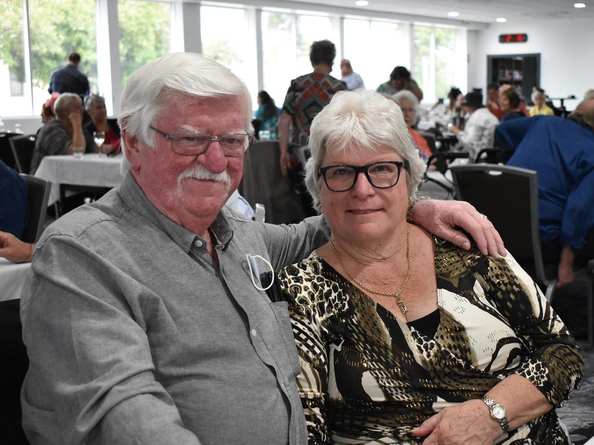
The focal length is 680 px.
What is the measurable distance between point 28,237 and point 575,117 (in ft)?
9.00

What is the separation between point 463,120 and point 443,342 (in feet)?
32.0

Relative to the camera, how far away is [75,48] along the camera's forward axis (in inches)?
493

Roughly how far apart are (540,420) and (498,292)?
11.7 inches

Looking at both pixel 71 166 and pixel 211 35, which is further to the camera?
pixel 211 35

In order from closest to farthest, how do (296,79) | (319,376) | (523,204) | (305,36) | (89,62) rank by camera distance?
(319,376) < (523,204) < (296,79) < (89,62) < (305,36)

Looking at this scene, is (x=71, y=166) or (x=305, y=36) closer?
(x=71, y=166)

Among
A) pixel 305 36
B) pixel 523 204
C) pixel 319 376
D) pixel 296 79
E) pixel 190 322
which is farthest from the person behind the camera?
pixel 305 36

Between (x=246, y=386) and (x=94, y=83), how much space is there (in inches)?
506

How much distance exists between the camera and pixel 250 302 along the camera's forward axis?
1326 mm

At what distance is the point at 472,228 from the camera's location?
157 cm

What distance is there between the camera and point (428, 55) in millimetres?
21000

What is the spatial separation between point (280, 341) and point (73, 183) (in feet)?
15.2

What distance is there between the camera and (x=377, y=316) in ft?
4.99

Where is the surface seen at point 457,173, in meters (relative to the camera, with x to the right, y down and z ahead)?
(0.78, -0.24, 3.30)

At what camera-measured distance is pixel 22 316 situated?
3.67 ft

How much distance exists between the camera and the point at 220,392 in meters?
1.21

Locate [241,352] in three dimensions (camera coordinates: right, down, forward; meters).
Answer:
(-0.10, 0.24, 1.26)

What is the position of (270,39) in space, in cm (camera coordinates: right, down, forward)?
(-62, -431, 1599)

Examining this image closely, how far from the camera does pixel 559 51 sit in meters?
21.0

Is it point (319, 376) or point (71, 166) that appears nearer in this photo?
point (319, 376)

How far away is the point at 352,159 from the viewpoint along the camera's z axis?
5.13 ft

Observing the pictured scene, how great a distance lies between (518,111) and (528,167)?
4118 millimetres
